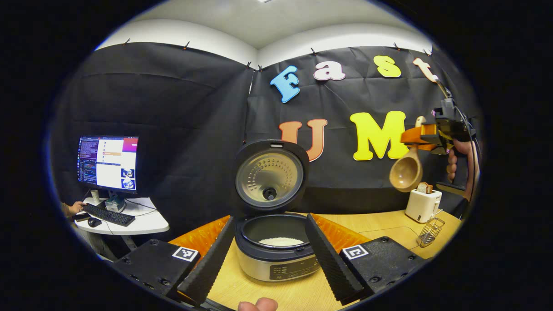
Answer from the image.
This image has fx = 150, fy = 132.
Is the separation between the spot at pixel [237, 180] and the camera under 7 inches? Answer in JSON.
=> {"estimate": false}
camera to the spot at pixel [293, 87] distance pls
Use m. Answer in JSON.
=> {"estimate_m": 0.872}
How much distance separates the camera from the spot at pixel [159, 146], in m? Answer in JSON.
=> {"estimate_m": 0.631}
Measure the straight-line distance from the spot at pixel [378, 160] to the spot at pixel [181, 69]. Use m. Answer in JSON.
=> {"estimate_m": 1.309}
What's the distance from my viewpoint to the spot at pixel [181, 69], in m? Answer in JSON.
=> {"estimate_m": 0.624}
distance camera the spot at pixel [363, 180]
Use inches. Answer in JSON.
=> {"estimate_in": 24.3}
